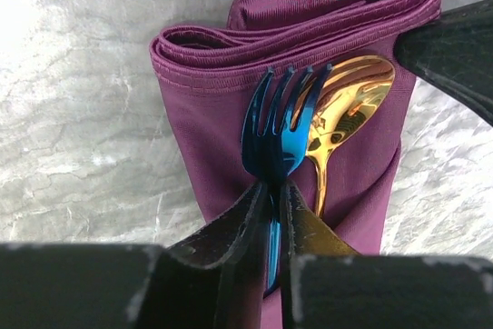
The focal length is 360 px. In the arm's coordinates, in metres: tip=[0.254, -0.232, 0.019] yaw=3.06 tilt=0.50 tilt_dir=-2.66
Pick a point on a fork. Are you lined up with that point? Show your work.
Fork: pixel (273, 152)
Spot straight below the gripper: (267, 171)
Error right in the picture ≈ -0.005 m
Error up in the picture ≈ 0.026 m
Picture right, in the arm's axes = (cos(yaw), sin(yaw)) = (cos(3.06), sin(3.06)) = (-0.997, 0.082)
Picture up, in the arm's axes = (-sin(yaw), cos(yaw)) = (-0.082, -0.997)
Move = error right · picture right + error up · picture up = -0.005 · (-0.997, 0.082) + 0.026 · (-0.082, -0.997) = (0.003, -0.026) m
Goal = tip + move = (0.254, -0.232) + (0.003, -0.026) = (0.257, -0.258) m
Distance to move = √(0.003² + (-0.026)²) = 0.026 m
Lined up (within 0.02 m)? 0.026 ≥ 0.02, so no
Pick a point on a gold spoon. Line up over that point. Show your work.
Gold spoon: pixel (358, 84)
Spot straight below the gripper: (267, 171)
Error right in the picture ≈ 0.026 m
Error up in the picture ≈ 0.046 m
Picture right, in the arm's axes = (cos(yaw), sin(yaw)) = (cos(3.06), sin(3.06)) = (-0.997, 0.082)
Picture up, in the arm's axes = (-sin(yaw), cos(yaw)) = (-0.082, -0.997)
Move = error right · picture right + error up · picture up = 0.026 · (-0.997, 0.082) + 0.046 · (-0.082, -0.997) = (-0.030, -0.044) m
Goal = tip + move = (0.254, -0.232) + (-0.030, -0.044) = (0.224, -0.276) m
Distance to move = √((-0.030)² + (-0.044)²) = 0.053 m
Lined up before moving (within 0.02 m)? 0.053 ≥ 0.02, so no
